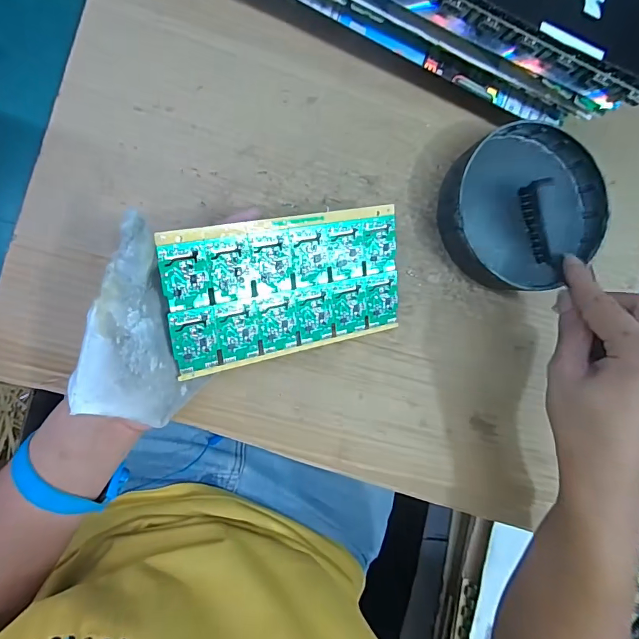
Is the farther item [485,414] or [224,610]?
[485,414]

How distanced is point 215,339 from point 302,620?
0.218 meters

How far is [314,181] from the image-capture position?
12.70 inches

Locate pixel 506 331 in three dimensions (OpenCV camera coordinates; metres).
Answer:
(0.157, 0.009, 0.375)

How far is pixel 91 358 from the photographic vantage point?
8.56 inches

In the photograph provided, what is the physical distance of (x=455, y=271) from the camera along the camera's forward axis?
36.3 centimetres

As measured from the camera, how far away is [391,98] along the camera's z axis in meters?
0.340

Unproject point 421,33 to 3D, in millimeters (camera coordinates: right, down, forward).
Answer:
(72, -210, 297)

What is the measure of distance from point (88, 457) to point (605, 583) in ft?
1.156

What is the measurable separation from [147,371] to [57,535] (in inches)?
7.44

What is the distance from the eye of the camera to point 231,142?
0.304m

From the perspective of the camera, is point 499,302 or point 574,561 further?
point 499,302

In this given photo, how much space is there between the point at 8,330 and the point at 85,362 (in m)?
0.097

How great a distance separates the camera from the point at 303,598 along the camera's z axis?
1.085 ft

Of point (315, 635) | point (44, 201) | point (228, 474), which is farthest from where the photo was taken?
point (228, 474)

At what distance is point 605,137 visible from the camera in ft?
1.328

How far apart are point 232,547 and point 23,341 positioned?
0.242 metres

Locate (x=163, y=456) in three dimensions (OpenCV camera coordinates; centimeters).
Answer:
(-17.9, 15.4, 44.4)

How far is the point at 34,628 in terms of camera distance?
23.3cm

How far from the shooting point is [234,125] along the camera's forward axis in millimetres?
304

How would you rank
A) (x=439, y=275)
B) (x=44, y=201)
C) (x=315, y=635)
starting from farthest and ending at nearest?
(x=439, y=275) > (x=315, y=635) > (x=44, y=201)

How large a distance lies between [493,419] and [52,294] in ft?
1.196

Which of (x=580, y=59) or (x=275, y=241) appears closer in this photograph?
(x=275, y=241)
